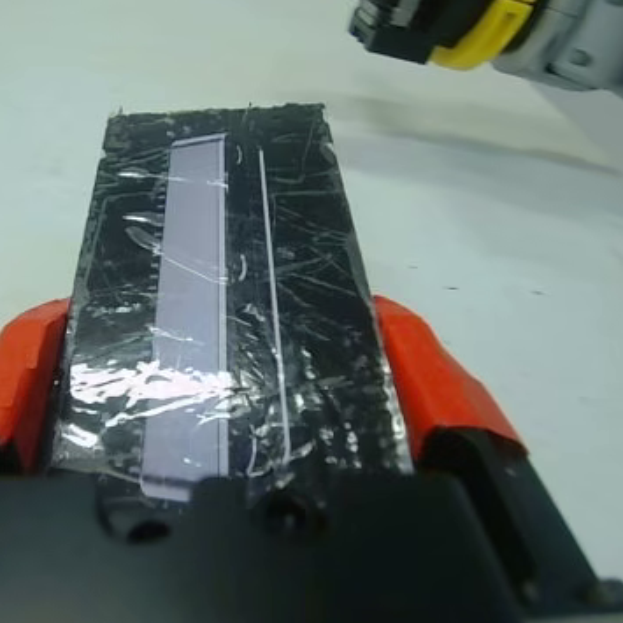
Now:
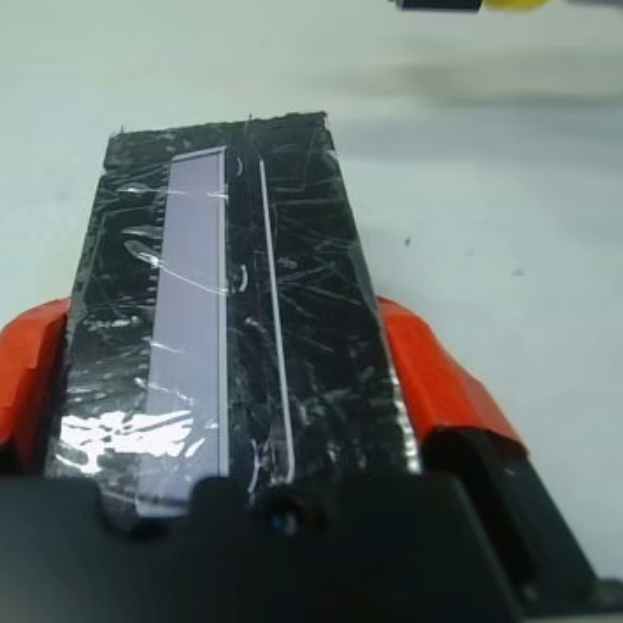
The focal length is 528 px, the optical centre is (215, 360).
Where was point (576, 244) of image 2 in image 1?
[488, 260]
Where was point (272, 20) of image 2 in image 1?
[246, 35]
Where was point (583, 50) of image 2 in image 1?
[499, 109]
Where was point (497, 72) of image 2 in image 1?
[433, 116]
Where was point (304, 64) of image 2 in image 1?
[276, 80]
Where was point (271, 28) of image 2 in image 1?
[245, 42]
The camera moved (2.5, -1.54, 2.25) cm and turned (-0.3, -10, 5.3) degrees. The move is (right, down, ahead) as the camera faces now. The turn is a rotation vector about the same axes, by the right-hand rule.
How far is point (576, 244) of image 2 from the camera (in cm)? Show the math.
Match in image 1: (488, 260)
Lens distortion: small
Without the rotation = (488, 260) rotated by (0.3, 10, -5.3) degrees = (606, 213)
Parallax in y = 213 - 244 = -31 px
Pixels from centre = 213 - 360 = -147 px
Depth = (focal length * move down - pixels from centre * move ahead) / parallax = (528 * (-1.54) - (-147) * 2.25) / (-31) = (-813.12 - (-330.75)) / (-31) = -482.37 / (-31) = 15.6 cm
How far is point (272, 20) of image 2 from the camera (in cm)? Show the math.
Match in image 1: (246, 35)
Lens distortion: small
Without the rotation = (246, 35) rotated by (0.3, 10, -5.3) degrees = (309, 18)
Parallax in x = 309 - 272 = 37 px
Pixels from centre = 309 - 215 = 94 px
Depth = (focal length * move right - pixels from centre * move ahead) / parallax = (528 * 2.5 - 94 * 2.25) / 37 = (1320 - 211.5) / 37 = 1108.5 / 37 = 30.0 cm
